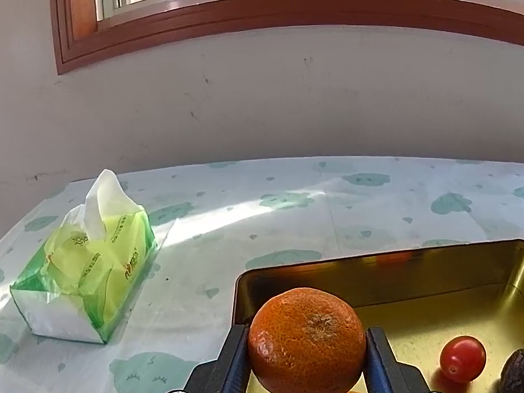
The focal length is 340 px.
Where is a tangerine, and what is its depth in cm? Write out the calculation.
Position in the image: (305, 336)
Opposite edges: (248, 347), (365, 347)
Size in the image = 365 − 248 = 117 px
Actual size ≈ 3.8 cm
Depth = focal length × actual size / size in the image = 340 × 3.8 / 117 = 11.0 cm
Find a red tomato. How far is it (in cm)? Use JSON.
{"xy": [463, 357], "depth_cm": 18.7}
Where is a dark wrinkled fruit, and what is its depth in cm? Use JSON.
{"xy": [522, 377], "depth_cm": 16.0}
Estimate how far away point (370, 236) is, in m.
0.35
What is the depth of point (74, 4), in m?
0.48
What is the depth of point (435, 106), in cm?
57.7
